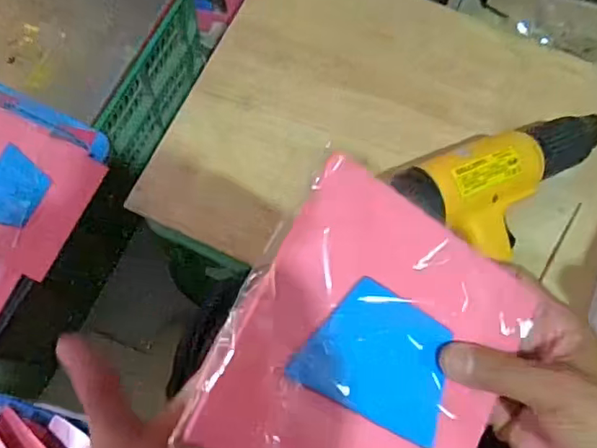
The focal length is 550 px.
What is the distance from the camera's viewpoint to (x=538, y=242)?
0.613 m

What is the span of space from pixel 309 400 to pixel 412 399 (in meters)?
0.054

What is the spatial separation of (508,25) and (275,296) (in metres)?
0.707

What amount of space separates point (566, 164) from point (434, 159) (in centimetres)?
17.2

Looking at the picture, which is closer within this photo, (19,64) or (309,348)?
(309,348)

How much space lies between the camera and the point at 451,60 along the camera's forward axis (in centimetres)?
66.0

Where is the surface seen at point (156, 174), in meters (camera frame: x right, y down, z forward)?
(-0.159, -0.055, 0.616)

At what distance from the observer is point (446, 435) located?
0.273m

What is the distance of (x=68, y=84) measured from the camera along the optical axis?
2.117 feet

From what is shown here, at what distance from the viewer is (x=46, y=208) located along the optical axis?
0.566 m

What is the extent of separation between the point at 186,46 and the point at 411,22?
0.330 metres

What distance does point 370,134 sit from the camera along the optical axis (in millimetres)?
656

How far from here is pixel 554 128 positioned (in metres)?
0.629

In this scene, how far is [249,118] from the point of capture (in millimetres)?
652

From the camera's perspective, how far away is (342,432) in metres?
0.246

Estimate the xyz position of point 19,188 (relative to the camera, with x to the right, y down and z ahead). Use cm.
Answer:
(-28.8, -3.6, 55.9)

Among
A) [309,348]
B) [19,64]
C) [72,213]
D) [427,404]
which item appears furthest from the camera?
[19,64]

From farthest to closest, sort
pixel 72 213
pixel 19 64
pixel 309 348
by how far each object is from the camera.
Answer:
pixel 19 64
pixel 72 213
pixel 309 348

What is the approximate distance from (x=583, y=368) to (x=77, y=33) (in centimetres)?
63.2

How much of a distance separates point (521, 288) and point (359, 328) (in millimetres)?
98

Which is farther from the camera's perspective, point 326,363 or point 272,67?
point 272,67

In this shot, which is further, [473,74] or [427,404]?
[473,74]

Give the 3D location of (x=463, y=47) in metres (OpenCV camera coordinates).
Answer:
(0.188, -0.199, 0.659)
